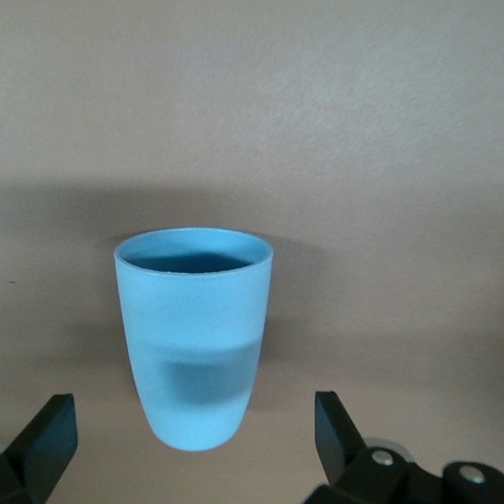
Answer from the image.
1. How far into the scene is the cup @ (193, 284), counting from the camera? Use inches.
around 7.4 inches
2. I need to point straight at the cup @ (193, 284). How much left/right, how much up/down? Use inches.
left 0.1 inches, up 1.7 inches
